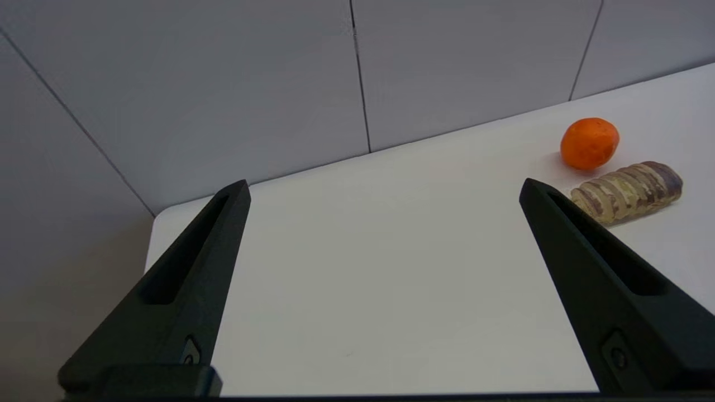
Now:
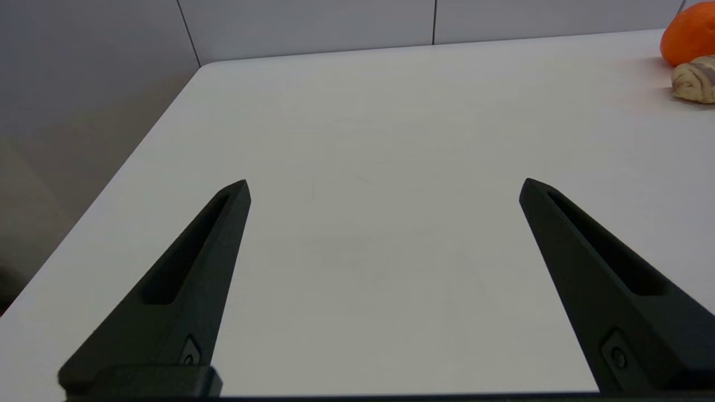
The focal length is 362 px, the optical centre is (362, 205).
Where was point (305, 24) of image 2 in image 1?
[247, 161]
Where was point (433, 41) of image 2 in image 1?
[370, 149]
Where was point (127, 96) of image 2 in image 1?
[83, 249]
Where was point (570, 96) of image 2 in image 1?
[495, 224]
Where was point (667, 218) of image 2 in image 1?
[573, 381]
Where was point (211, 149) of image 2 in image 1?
hidden
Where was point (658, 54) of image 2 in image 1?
[561, 148]
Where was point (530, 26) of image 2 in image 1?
[453, 122]
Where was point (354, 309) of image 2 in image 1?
out of view
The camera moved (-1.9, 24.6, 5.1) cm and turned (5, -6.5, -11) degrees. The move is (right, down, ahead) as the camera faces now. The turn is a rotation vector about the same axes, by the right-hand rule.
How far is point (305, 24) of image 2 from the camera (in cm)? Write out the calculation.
Match in image 1: (247, 161)
Lens distortion: small
With the camera's turn undone = (247, 161) rotated by (-5, 6.5, 11) degrees = (298, 177)
Parallax in y = 177 - 24 = 153 px
Pixels from centre = 177 - 205 = -28 px
Depth = (focal length × move down - pixels from centre × move ahead) / parallax = (362 × 24.6 - (-28) × 5.1) / 153 = (8905.2 - (-142.8)) / 153 = 9048 / 153 = 59.1 cm
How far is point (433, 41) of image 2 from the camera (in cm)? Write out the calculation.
Match in image 1: (370, 149)
Lens distortion: small
With the camera's turn undone = (370, 149) rotated by (-5, 6.5, 11) degrees = (418, 187)
Parallax in y = 187 - 41 = 146 px
Pixels from centre = 187 - 205 = -18 px
Depth = (focal length × move down - pixels from centre × move ahead) / parallax = (362 × 24.6 - (-18) × 5.1) / 146 = (8905.2 - (-91.8)) / 146 = 8997 / 146 = 61.6 cm
